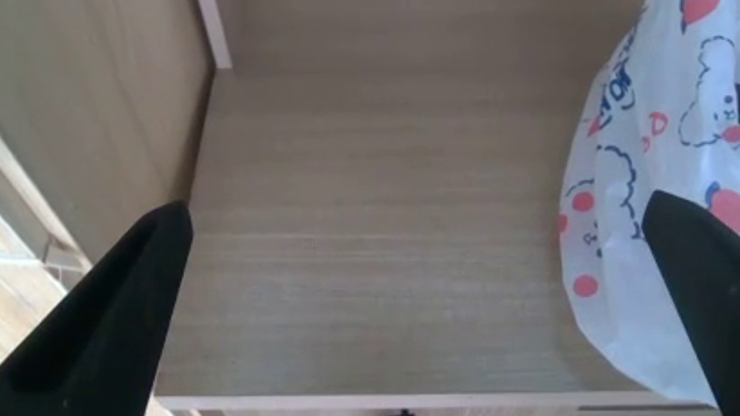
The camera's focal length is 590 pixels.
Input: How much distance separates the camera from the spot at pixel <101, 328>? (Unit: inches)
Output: about 4 inches
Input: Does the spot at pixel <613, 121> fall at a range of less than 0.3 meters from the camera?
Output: no
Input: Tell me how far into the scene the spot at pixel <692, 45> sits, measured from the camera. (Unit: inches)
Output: about 15 inches
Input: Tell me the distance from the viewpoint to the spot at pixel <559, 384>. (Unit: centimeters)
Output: about 41 centimeters
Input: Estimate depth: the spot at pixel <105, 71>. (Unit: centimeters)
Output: about 39 centimeters
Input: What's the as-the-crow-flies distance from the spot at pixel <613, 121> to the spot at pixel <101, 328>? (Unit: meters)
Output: about 0.41 meters
